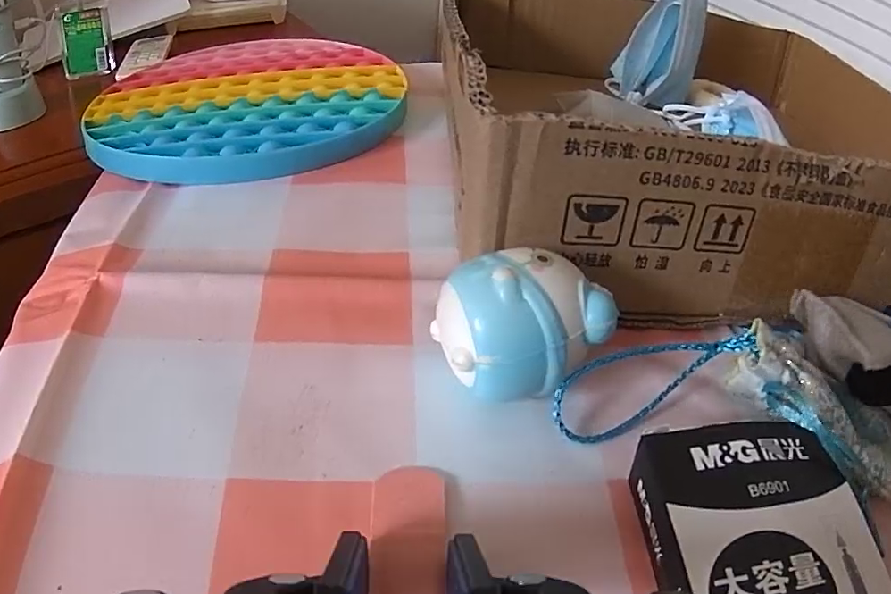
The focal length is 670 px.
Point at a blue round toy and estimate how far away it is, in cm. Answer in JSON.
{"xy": [512, 338], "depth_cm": 18.3}
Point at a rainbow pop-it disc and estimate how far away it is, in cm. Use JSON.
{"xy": [248, 110], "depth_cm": 33.4}
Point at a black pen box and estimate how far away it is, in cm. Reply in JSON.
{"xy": [766, 552], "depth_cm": 14.7}
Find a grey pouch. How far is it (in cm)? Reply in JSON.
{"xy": [842, 320], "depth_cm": 19.4}
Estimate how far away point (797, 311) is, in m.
0.21
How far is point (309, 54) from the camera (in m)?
0.40
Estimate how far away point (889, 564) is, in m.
0.16
